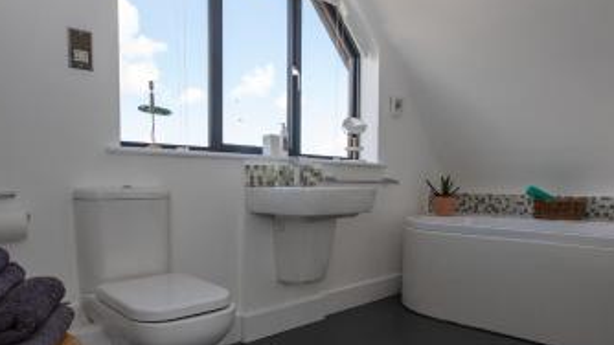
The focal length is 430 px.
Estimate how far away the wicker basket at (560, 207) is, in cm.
280.3
